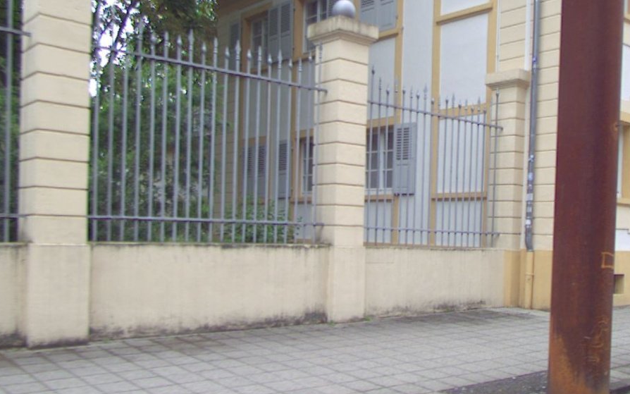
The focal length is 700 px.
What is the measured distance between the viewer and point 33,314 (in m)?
6.69

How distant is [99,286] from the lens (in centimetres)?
722

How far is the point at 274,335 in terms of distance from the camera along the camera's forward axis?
310 inches

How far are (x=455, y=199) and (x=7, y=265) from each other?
8.16 meters

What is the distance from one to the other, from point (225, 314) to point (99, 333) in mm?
1517

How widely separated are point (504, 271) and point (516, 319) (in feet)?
5.65

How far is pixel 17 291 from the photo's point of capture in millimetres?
6716

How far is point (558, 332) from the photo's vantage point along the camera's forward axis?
573cm

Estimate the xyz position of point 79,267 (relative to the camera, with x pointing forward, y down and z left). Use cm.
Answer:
(698, 68, 232)

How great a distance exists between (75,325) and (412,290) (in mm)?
4981

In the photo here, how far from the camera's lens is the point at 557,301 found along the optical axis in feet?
19.0

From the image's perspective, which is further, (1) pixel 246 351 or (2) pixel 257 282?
(2) pixel 257 282

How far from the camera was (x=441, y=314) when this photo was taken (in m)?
10.0

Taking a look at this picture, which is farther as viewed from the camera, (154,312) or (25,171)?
(154,312)

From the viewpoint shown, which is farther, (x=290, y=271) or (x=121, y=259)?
(x=290, y=271)

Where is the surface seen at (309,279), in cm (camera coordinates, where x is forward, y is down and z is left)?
(892, 102, 7)

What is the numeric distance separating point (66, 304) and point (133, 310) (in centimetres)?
77

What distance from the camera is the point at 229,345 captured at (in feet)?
23.5

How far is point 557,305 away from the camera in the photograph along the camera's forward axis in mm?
5776

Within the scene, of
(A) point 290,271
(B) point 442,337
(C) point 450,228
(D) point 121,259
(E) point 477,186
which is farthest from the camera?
(E) point 477,186

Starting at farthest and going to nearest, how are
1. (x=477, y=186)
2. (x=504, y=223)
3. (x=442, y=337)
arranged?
(x=477, y=186) → (x=504, y=223) → (x=442, y=337)

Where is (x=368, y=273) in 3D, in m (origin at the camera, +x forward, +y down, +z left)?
(9.58, 1.02, -0.74)

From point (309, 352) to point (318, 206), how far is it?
8.93 feet
